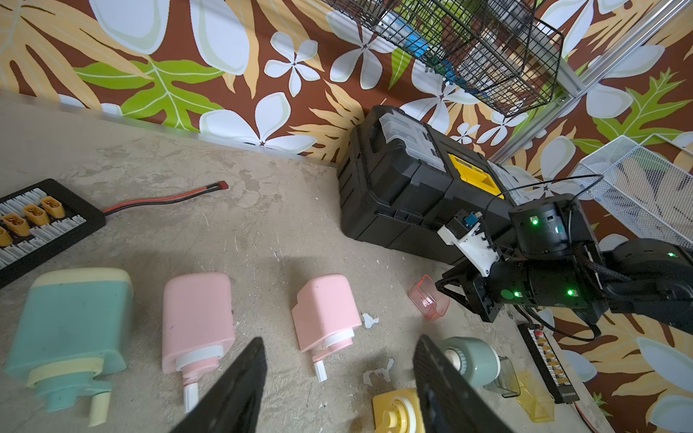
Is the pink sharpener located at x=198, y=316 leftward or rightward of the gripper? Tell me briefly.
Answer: I'm going with left.
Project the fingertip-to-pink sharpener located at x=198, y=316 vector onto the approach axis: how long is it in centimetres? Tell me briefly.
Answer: 8.5 centimeters forward.
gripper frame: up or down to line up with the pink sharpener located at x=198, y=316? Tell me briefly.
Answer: You'd move down.
